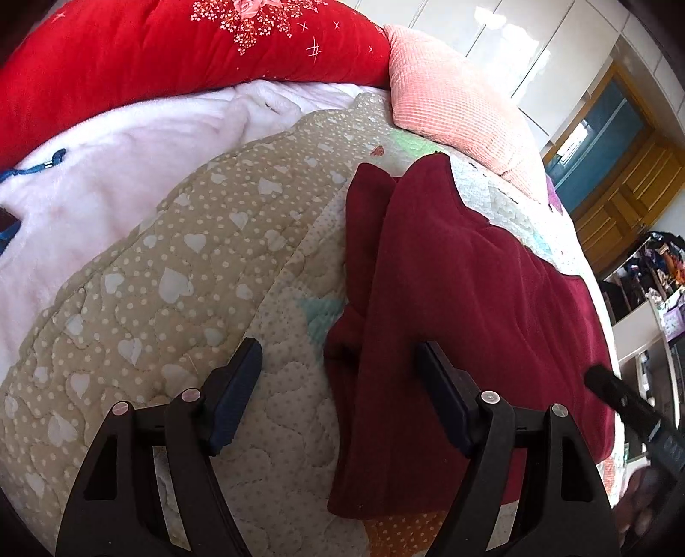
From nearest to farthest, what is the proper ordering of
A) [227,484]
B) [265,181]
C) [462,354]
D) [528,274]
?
[227,484]
[462,354]
[265,181]
[528,274]

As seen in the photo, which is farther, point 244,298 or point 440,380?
point 244,298

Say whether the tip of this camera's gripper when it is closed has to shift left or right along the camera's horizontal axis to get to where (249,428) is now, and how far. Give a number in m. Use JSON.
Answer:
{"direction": "left", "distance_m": 0.037}

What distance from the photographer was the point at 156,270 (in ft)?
0.359

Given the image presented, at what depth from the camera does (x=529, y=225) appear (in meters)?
0.339

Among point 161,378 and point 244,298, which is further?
point 244,298

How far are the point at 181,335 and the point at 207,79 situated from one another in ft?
0.973

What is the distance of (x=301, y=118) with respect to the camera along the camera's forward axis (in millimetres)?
245

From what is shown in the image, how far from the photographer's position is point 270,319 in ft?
0.410

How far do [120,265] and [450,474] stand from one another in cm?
19.1

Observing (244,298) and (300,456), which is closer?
(300,456)

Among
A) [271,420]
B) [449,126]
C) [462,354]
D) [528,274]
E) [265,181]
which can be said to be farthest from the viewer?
[449,126]

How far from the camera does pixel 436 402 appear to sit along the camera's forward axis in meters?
0.088

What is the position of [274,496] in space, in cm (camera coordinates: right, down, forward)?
(-2.6, 8.6, 7.7)

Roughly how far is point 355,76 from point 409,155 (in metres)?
0.272

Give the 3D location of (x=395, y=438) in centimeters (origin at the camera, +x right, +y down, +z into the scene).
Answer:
(2.5, 7.0, 10.0)

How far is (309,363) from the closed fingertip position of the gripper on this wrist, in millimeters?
17

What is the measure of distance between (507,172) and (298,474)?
565mm

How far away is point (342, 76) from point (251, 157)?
360mm

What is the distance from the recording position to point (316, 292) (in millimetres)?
145

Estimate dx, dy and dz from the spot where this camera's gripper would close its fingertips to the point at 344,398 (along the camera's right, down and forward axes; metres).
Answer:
(0.003, 0.019, -0.017)

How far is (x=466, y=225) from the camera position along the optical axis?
19.5 cm

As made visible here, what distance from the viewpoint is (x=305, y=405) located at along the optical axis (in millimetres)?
108

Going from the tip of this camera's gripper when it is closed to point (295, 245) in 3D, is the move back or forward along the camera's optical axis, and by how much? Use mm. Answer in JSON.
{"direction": "forward", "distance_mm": 25}

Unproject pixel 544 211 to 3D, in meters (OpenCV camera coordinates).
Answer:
(0.491, -0.166, 0.471)

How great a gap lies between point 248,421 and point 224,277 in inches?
2.79

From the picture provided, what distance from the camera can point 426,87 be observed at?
0.311m
